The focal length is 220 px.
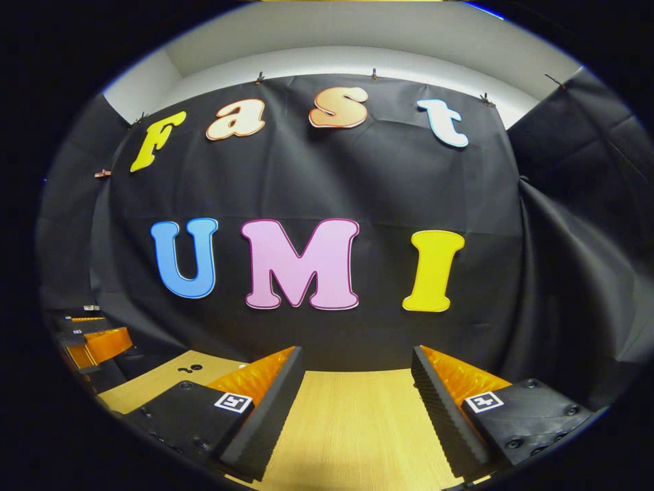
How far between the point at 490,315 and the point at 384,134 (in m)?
0.854

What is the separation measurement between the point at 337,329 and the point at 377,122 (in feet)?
2.667

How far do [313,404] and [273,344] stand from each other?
292 mm

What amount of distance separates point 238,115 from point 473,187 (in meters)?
0.924

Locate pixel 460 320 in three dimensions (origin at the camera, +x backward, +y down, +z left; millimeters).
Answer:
(-634, 310, -471)

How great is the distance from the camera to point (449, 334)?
641 millimetres

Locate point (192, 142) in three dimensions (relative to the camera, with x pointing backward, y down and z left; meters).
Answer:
(-0.645, -0.453, 0.548)

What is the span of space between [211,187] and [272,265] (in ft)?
1.240

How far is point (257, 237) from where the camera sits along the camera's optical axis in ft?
2.186

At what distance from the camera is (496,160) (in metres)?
0.615

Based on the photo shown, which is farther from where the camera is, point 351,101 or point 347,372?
point 347,372

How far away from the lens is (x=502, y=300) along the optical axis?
0.617 meters

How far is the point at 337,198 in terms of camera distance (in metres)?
0.649

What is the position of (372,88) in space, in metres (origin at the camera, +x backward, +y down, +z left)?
(-0.626, -0.699, -0.145)

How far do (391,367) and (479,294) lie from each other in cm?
45.7

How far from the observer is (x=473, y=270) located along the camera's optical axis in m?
0.622

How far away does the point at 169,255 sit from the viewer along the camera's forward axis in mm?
661

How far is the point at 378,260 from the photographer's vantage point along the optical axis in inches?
25.69

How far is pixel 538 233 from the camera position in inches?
20.12
